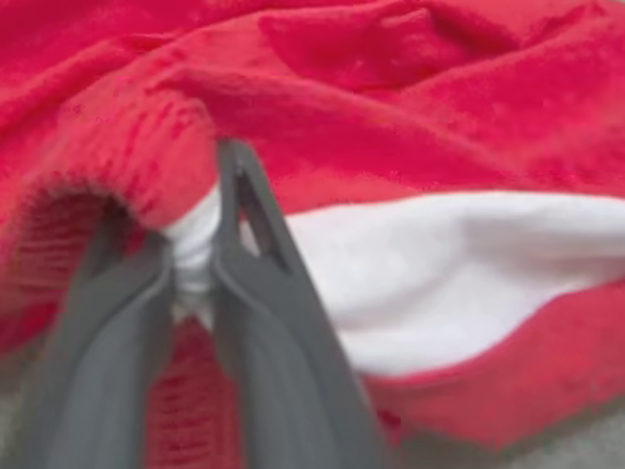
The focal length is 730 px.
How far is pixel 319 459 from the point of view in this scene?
0.215 feet

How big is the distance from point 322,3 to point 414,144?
6.4 centimetres

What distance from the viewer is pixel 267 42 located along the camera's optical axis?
18.9 cm

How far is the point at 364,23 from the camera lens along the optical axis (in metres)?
0.201

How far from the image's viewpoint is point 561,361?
0.530 ft

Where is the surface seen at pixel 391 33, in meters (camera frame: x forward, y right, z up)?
(0.206, 0.023, 0.057)

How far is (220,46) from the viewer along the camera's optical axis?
18.0cm

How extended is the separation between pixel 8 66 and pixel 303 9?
3.17 inches

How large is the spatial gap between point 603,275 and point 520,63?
73 millimetres

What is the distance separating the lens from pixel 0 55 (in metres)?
0.179

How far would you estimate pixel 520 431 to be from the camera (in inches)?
6.29

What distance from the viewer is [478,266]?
14.5 cm

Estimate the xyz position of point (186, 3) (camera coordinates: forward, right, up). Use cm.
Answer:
(19.2, -3.4, 6.3)

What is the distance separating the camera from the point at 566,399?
164mm

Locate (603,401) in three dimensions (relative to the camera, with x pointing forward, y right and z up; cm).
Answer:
(18.3, 6.5, -3.7)
